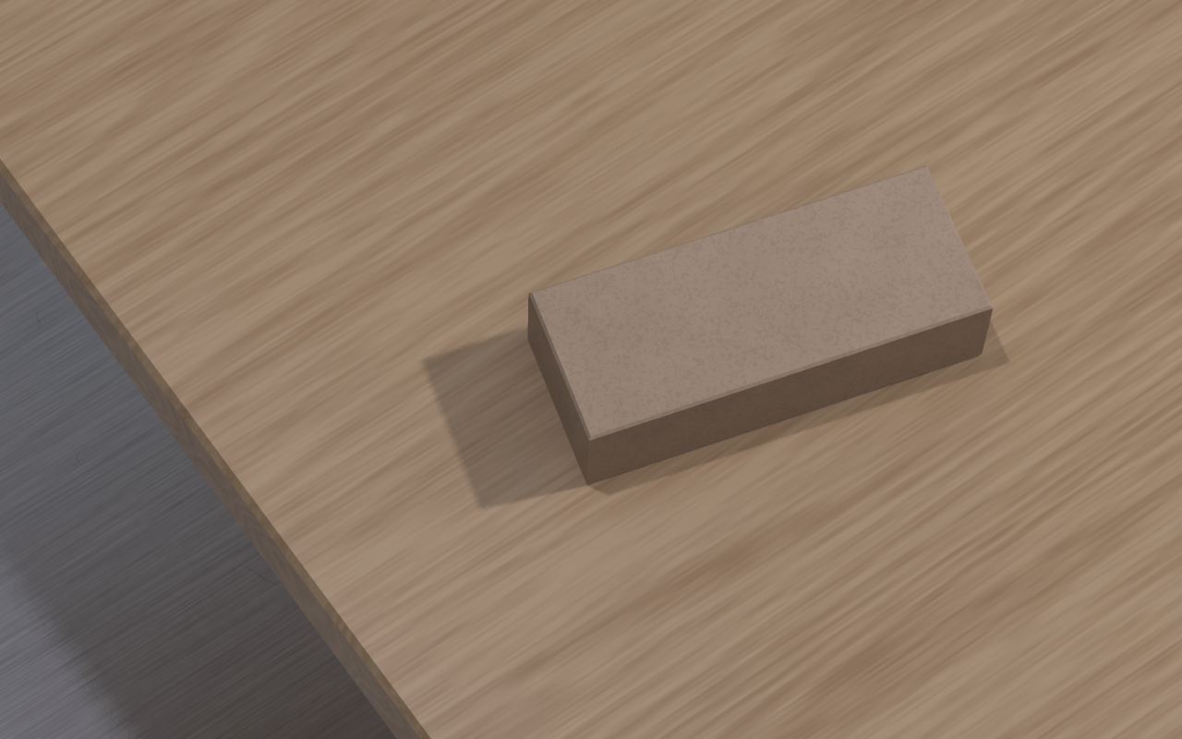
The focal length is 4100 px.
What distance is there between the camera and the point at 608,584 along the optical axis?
1128mm

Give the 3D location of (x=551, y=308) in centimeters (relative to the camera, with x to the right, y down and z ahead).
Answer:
(-1.1, -1.7, 113.1)

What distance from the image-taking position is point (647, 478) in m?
1.143

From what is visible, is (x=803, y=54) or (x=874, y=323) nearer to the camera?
(x=874, y=323)

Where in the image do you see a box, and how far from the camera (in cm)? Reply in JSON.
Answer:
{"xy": [757, 323], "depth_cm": 113.1}

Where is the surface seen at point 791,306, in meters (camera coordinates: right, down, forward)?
(0.056, -0.017, 1.133)

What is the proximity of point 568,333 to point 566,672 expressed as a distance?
0.304 ft

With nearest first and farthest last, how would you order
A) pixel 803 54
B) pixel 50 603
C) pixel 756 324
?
pixel 756 324 < pixel 803 54 < pixel 50 603

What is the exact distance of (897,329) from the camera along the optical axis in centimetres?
113.1

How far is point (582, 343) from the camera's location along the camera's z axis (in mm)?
1127

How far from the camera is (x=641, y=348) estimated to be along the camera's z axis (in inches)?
44.35

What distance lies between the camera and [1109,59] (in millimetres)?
1206

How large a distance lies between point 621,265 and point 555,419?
1.90 inches

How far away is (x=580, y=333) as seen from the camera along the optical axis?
1128mm

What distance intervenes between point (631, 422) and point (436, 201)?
10.5 centimetres

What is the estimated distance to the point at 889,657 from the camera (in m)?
1.121

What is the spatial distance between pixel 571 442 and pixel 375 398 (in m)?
0.057

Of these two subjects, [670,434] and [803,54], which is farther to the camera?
[803,54]
